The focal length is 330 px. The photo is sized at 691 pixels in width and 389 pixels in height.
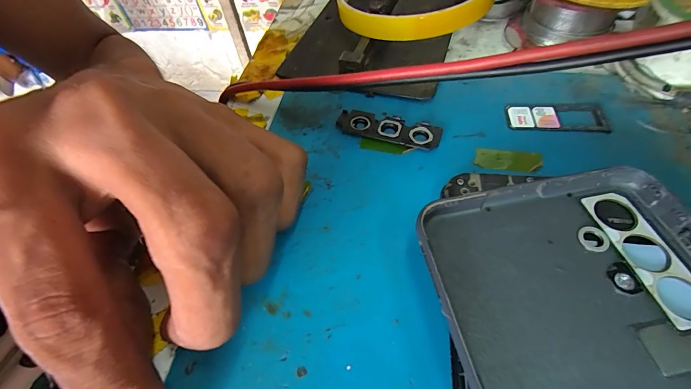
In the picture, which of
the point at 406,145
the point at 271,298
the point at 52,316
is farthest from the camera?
the point at 406,145

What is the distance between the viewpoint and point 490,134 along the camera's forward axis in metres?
0.133

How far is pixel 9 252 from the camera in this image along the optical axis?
0.064 m

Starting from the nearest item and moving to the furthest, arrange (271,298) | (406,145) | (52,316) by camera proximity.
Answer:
1. (52,316)
2. (271,298)
3. (406,145)

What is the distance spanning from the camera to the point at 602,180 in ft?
0.333

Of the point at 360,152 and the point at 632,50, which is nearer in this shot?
the point at 632,50

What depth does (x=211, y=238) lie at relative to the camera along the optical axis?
0.208ft

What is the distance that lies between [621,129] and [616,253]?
6.6 cm

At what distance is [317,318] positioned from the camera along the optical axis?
0.095 metres

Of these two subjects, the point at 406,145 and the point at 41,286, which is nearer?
the point at 41,286

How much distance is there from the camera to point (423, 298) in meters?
0.093

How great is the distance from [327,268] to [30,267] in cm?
7.0

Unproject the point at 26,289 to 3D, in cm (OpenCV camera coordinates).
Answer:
(-6.3, 1.9, 6.4)

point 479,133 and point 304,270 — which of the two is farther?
point 479,133

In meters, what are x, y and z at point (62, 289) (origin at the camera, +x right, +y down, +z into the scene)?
(-0.057, 0.019, 0.066)

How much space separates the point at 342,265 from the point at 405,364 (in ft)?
0.108

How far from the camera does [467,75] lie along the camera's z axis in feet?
0.327

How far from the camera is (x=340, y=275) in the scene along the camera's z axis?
0.336 feet

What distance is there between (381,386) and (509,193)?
0.219ft

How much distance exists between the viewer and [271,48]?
181mm

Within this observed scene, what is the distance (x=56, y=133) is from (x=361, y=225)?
0.084 m

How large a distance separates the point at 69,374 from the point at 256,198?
0.168ft

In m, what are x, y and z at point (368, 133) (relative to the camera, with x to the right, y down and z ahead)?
(0.009, -0.025, 0.134)
